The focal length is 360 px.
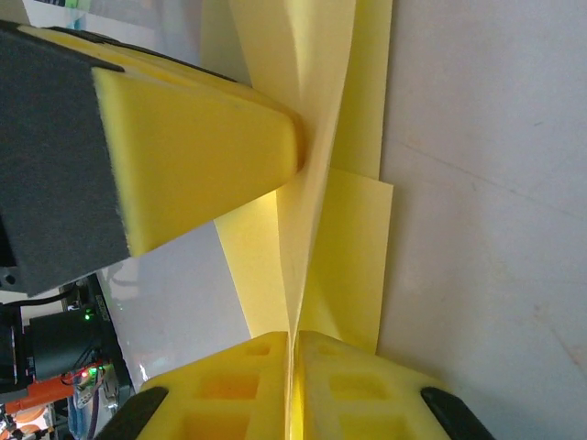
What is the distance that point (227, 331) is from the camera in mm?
149

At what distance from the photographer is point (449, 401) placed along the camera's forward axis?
60 millimetres

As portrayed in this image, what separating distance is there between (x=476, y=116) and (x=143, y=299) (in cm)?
24.7

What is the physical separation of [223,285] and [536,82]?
4.89 inches

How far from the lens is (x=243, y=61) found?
0.119 meters

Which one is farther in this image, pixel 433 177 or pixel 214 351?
pixel 214 351

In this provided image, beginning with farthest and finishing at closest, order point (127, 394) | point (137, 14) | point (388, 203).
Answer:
point (127, 394)
point (137, 14)
point (388, 203)

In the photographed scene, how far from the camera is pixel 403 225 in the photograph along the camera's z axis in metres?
0.076

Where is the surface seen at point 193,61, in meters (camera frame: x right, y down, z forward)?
(-0.042, -0.067, 0.153)

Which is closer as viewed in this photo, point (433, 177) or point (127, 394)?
point (433, 177)

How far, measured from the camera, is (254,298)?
0.127 metres

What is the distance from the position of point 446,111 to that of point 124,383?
0.353 metres

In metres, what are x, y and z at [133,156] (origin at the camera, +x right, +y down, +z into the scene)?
(-0.029, -0.012, 0.065)

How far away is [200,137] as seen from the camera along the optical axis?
71 mm

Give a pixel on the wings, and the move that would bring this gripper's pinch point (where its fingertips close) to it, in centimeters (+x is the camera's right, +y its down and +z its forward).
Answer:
(354, 266), offset (1.4, -2.3, -0.7)

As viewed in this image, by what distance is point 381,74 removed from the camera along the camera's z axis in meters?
0.076

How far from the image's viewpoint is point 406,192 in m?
0.074

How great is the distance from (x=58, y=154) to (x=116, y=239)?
0.063 feet
